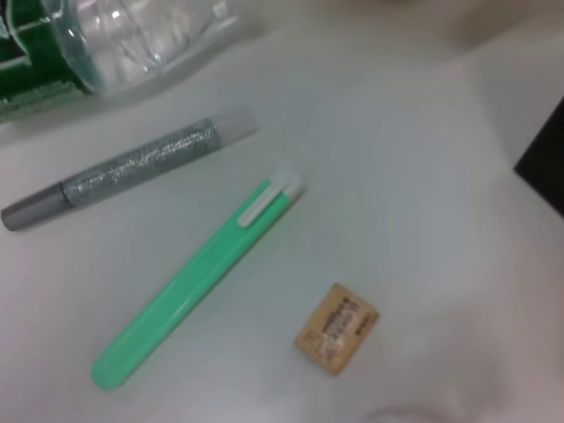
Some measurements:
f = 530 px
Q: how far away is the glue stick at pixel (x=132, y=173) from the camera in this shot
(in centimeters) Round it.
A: 26 centimeters
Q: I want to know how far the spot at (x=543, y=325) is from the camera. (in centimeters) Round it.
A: 22 centimeters
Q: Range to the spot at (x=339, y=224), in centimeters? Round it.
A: 25 centimeters
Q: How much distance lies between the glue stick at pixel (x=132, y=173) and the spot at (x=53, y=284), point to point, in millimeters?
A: 63 millimeters
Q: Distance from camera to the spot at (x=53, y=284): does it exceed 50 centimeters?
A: no
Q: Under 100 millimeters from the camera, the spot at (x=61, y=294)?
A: no
